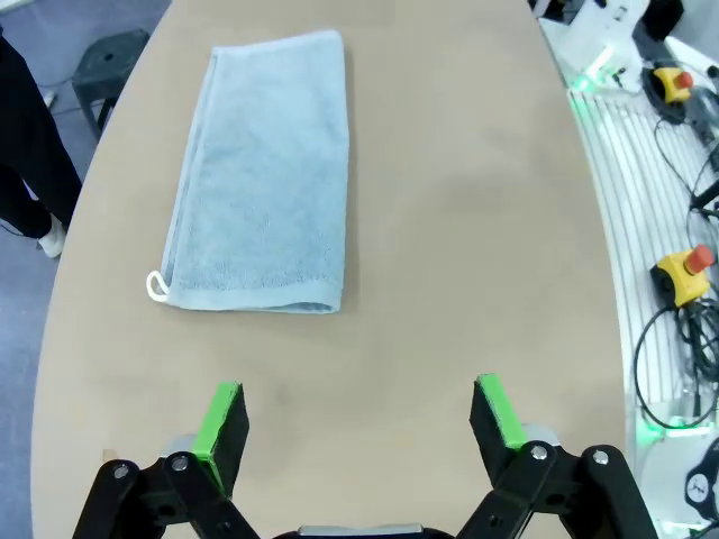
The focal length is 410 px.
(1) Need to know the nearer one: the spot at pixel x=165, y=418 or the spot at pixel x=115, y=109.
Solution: the spot at pixel x=165, y=418
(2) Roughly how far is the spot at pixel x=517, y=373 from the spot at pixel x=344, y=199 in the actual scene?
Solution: 232 mm
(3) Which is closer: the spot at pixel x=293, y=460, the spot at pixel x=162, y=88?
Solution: the spot at pixel x=293, y=460
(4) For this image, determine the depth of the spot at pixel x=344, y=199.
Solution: 389 mm
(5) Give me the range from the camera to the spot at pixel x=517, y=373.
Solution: 348 mm
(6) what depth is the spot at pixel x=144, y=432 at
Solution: 307 mm
